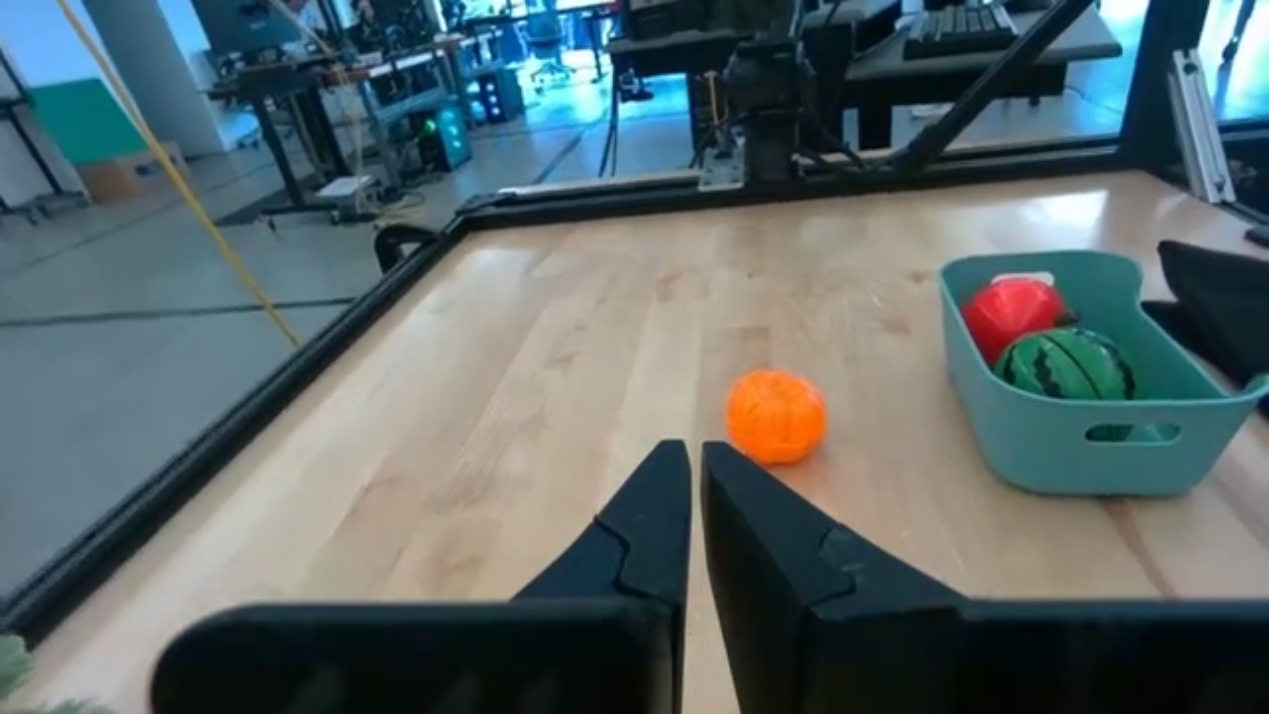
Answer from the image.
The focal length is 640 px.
How wide does the ribbed orange toy pumpkin near (778,415) measure? Roughly is fine. Tell me briefly.
I'd estimate 51 mm.

How far off is the ribbed orange toy pumpkin near (778,415) from whoever took this picture? Roughly is fine. Tell me briefly.
325 mm.

